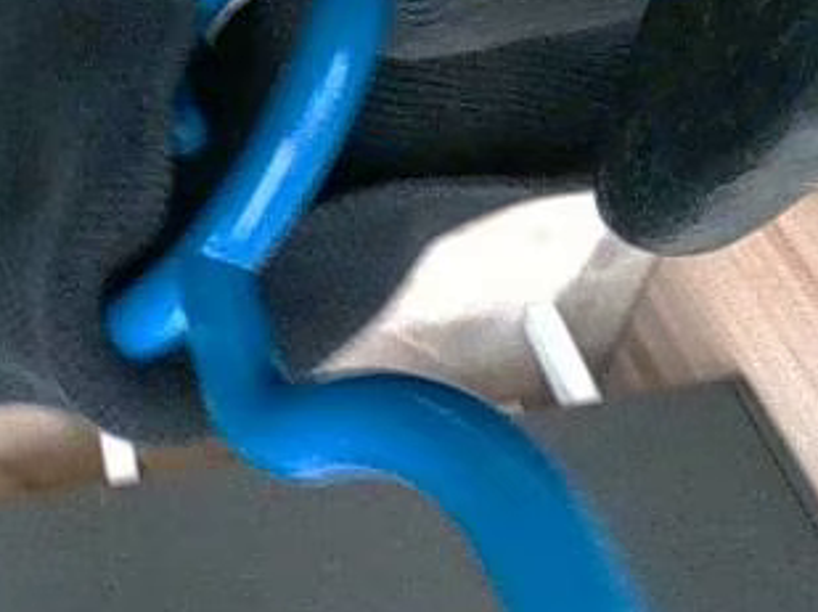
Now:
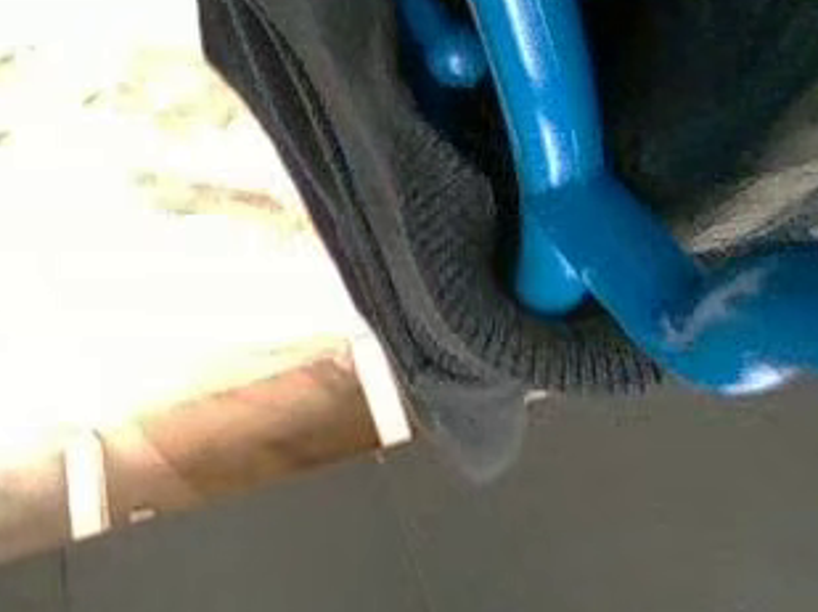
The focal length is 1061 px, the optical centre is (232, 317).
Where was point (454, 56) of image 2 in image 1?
moved
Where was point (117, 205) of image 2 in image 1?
out of view
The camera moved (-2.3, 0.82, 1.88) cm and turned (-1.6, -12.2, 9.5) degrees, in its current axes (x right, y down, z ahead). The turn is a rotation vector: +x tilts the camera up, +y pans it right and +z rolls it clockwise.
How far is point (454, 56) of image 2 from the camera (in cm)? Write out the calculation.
Same point in image 1: it moved, so can't triangulate
Estimated depth ~ 7.9 cm
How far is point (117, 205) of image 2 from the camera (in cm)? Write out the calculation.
Same point in image 1: out of view, so can't triangulate
Estimated depth ~ 104.9 cm
